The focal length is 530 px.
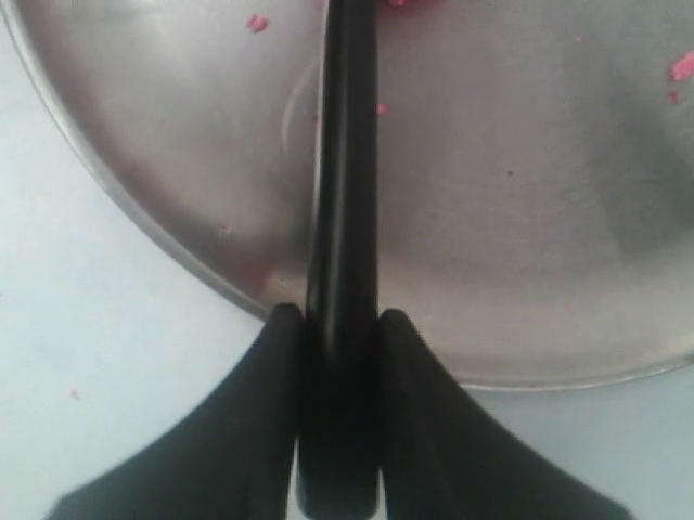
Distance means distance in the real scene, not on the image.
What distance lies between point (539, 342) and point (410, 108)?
7.5cm

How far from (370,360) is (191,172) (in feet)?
0.230

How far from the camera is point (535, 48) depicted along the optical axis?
0.508 ft

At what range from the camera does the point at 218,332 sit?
0.153 m

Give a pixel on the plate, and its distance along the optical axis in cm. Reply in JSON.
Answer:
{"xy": [521, 217], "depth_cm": 15.2}

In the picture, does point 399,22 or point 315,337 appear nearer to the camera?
point 315,337

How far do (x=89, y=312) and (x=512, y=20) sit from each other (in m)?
0.147

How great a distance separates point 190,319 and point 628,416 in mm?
130

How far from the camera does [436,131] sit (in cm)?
15.3

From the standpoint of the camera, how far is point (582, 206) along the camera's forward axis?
15.3 cm

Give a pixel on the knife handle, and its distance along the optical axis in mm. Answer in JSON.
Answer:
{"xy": [342, 217], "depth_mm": 120}

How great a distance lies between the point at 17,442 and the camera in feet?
0.493

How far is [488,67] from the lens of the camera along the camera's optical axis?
15.4 cm

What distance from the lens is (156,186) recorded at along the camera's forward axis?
142 mm

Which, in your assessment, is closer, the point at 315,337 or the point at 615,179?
the point at 315,337

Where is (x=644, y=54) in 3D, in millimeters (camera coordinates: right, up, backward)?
(85, 51, -154)

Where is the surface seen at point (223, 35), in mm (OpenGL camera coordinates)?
(-33, 55, -148)

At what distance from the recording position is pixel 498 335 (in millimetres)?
149
